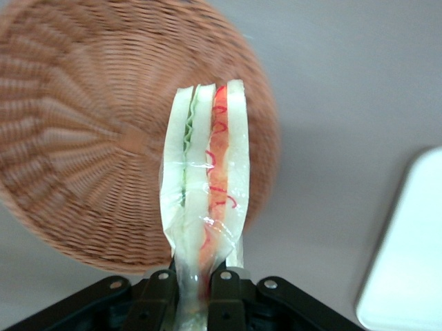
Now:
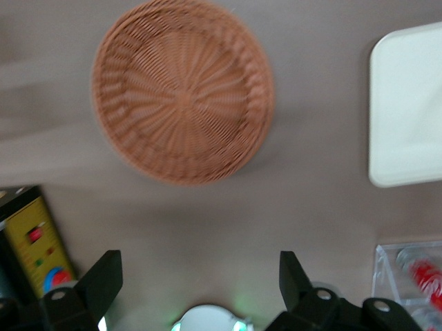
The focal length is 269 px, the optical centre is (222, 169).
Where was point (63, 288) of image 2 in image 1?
on the gripper
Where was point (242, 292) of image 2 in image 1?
out of view
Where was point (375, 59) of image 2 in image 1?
[415, 173]
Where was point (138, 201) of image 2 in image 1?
[22, 256]
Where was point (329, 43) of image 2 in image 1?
[363, 132]
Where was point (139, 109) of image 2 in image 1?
[59, 130]
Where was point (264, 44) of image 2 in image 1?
[276, 102]
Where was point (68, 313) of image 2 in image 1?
on the gripper
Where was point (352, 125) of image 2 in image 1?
[356, 244]
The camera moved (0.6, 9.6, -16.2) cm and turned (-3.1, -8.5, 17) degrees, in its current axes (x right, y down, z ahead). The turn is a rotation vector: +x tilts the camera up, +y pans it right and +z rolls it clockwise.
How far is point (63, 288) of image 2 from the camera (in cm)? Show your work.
Same point in image 1: it moves with the camera, so can't triangulate
Depth by eye: about 11.1 cm
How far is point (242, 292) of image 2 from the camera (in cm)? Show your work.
Same point in image 1: out of view, so can't triangulate
Depth by eye: about 64.1 cm
